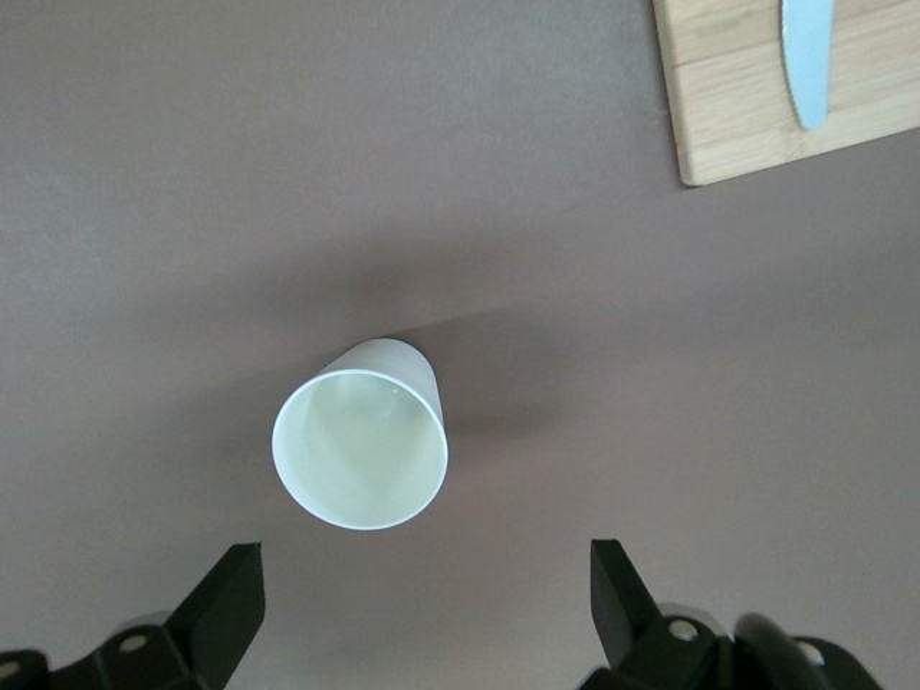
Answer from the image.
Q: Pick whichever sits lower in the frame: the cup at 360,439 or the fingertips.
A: In the frame, the fingertips appear lower than the cup at 360,439.
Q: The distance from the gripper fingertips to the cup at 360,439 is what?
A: The cup at 360,439 is located 141 mm from the end effector's fingertips.
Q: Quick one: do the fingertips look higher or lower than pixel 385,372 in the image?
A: The fingertips are lower in the image.
